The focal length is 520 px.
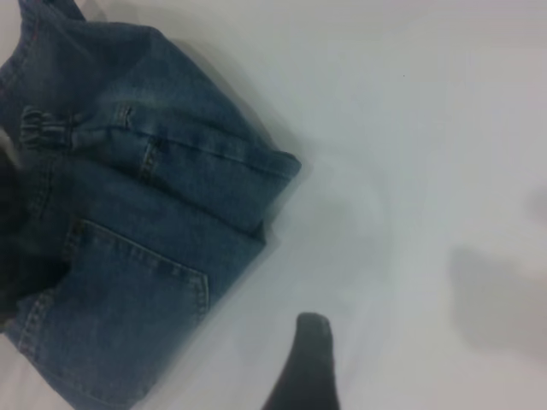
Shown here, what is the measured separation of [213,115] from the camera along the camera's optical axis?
0.384 metres

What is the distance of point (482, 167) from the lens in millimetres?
336

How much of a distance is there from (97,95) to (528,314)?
34.6 cm

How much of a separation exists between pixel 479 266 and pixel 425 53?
14.7 cm

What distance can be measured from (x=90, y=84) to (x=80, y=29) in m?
0.043

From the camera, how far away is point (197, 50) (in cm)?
42.3

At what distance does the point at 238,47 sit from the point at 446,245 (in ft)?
0.711

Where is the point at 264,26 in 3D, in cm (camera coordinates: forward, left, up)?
(40.2, 0.3, 14.1)

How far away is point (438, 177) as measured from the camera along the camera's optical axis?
34.5 cm

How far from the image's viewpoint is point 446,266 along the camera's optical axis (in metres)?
0.339

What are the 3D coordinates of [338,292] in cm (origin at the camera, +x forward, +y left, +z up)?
(36.4, -4.9, -5.8)

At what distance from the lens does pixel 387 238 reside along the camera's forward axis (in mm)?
354

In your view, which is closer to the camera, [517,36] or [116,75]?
[517,36]

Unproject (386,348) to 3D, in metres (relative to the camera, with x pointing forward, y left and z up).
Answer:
(0.349, -0.079, -0.093)

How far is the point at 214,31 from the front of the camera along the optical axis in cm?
41.8

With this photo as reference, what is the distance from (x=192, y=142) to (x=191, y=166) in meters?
0.018

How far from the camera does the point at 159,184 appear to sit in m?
0.386

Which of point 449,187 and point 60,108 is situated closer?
point 449,187

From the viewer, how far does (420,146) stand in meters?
0.351

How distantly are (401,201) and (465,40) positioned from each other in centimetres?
11.4
